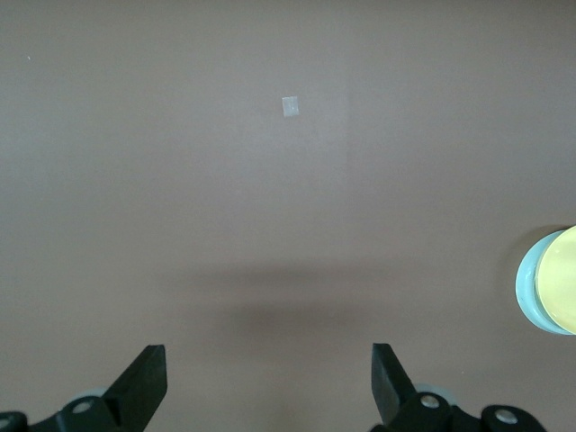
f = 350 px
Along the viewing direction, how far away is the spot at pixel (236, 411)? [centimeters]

61.3cm

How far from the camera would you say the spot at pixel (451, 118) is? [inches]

21.7in

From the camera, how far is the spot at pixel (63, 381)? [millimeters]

611mm

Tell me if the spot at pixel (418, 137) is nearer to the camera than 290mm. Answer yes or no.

no

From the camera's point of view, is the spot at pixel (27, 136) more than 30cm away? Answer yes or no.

yes

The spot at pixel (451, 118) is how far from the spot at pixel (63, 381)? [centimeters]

79.7cm

